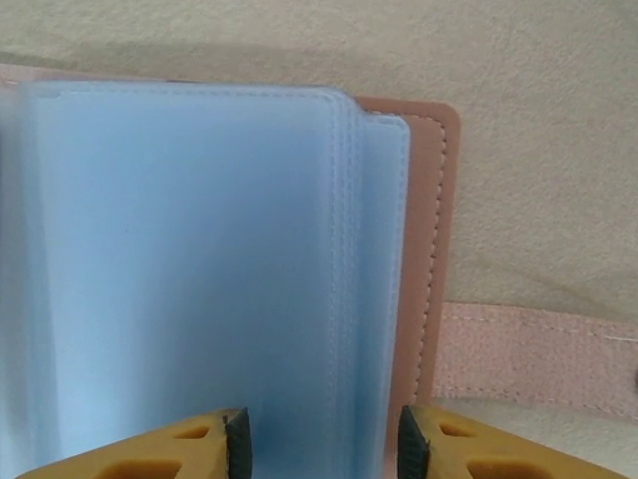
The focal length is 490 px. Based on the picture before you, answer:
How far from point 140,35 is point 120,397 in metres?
0.074

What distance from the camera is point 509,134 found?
0.104 metres

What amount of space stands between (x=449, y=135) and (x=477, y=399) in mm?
59

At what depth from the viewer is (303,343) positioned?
9.6cm

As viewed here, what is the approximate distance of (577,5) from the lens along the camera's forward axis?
0.101 metres

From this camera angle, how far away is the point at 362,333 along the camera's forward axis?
10.0 cm

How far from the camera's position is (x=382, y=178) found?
9.6 centimetres

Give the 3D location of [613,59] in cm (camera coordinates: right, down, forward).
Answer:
(6.2, -3.8, 10.3)

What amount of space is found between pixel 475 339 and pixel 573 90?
0.057 meters

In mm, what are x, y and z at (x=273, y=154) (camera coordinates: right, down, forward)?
(-9, -16, 94)

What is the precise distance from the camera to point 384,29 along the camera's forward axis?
0.100 meters

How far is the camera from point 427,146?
100 millimetres

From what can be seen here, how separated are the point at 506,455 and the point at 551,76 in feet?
0.250

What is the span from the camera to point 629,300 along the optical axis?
0.360 feet

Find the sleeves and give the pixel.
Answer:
(200, 268)
